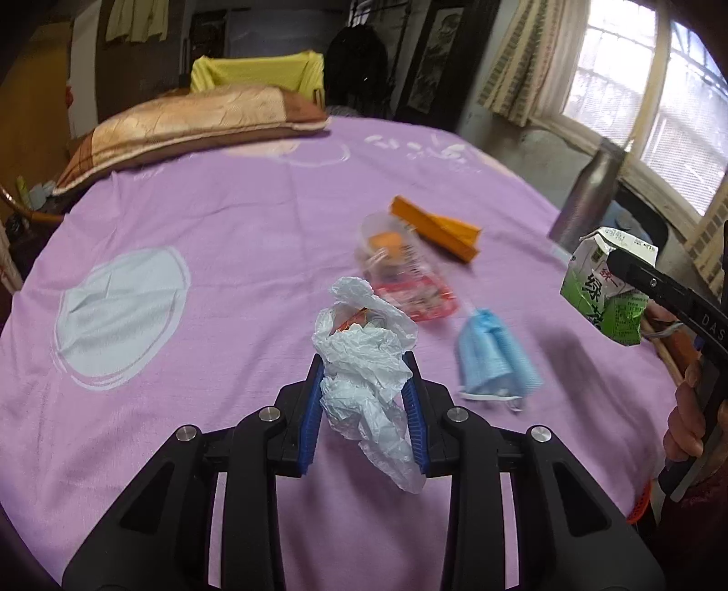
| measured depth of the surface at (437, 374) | 7.5 inches |
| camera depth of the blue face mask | 6.6 inches |
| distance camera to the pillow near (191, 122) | 14.7 inches |
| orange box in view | yes |
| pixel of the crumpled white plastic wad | (364, 345) |
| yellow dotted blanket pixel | not found |
